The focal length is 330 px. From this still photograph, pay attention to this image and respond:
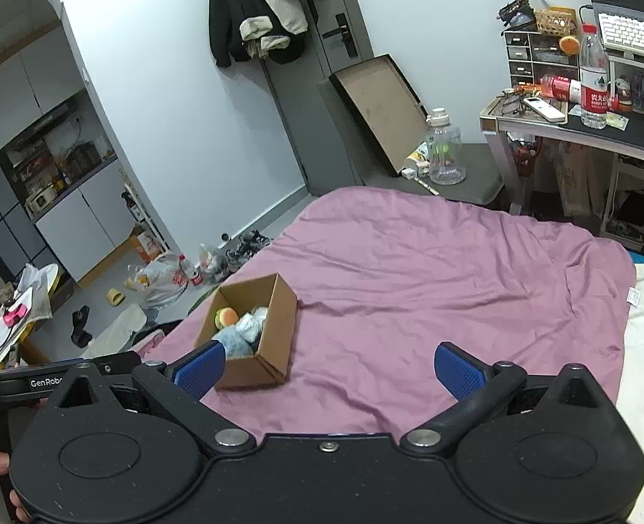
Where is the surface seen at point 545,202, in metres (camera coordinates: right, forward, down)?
(0.772, 0.925, -0.209)

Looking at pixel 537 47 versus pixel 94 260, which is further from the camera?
pixel 94 260

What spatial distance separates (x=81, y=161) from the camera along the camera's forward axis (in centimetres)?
211.4

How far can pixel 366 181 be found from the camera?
3.431 feet

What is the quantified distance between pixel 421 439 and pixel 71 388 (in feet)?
0.29

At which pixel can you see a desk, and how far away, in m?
(572, 126), 0.467 m

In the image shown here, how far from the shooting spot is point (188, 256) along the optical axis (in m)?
1.64

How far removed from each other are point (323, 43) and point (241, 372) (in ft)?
4.58

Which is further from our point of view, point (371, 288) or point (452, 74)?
point (452, 74)

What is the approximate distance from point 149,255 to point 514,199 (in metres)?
2.04

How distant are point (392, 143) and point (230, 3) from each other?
1.02 meters

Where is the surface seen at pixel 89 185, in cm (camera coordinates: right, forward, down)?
(-183.9, 204.8, -60.7)

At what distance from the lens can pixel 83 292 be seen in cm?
217.3

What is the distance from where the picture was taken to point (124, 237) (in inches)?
93.76

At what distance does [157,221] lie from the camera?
155.8 centimetres

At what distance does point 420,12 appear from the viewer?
0.87 metres

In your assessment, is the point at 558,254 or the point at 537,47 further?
the point at 537,47

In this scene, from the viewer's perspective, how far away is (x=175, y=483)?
0.04 meters
